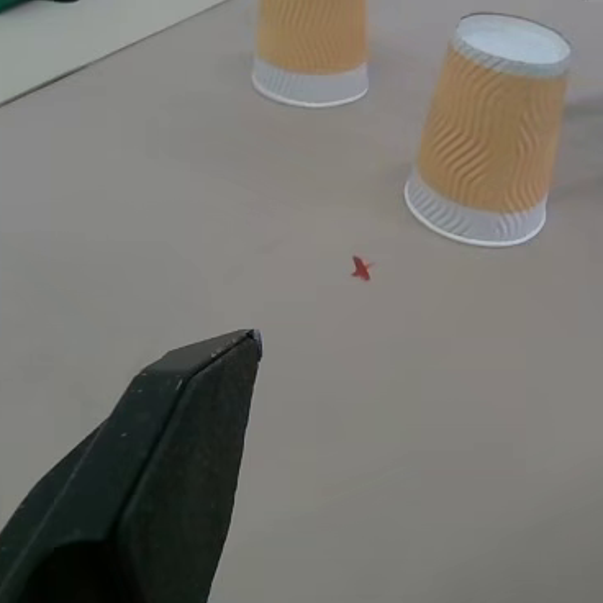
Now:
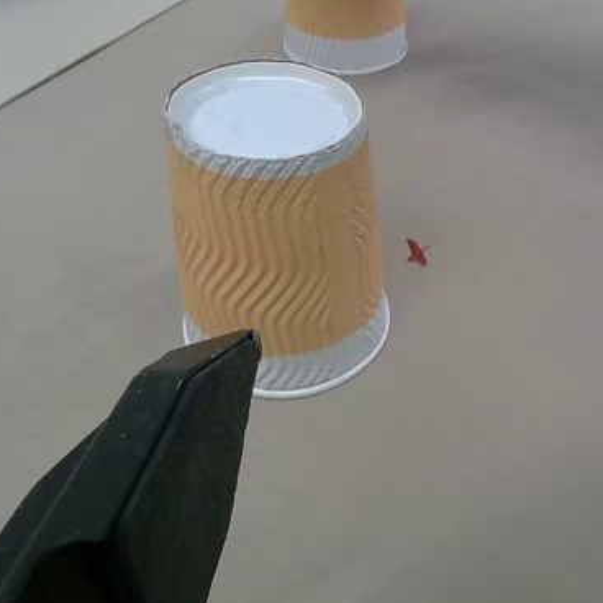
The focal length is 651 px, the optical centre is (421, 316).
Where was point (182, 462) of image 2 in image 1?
on the gripper
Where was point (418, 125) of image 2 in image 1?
[373, 155]
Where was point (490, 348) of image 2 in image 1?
[421, 358]
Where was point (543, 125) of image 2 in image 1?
hidden
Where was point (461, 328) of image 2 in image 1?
[395, 339]
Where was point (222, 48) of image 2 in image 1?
[193, 76]
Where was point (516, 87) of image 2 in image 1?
hidden
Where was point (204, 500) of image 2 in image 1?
on the gripper
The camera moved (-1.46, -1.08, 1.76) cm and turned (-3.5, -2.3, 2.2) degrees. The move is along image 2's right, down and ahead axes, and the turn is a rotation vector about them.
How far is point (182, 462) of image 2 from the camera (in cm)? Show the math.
Match in image 1: it moves with the camera, so can't triangulate
Estimated depth ≈ 7.1 cm
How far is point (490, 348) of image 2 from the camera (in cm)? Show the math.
Match in image 1: (421, 358)
Lens distortion: small
Without the rotation = (421, 358) rotated by (3.5, 2.3, -2.2) degrees = (448, 318)
Shift in x = 448 - 490 = -42 px
Pixels from centre = 448 - 421 = 27 px
Depth = (focal length × move right - pixels from centre × move ahead) / shift = (651 × (-1.46) - 27 × 1.76) / (-42) = (-950.46 - 47.52) / (-42) = -997.98 / (-42) = 23.8 cm
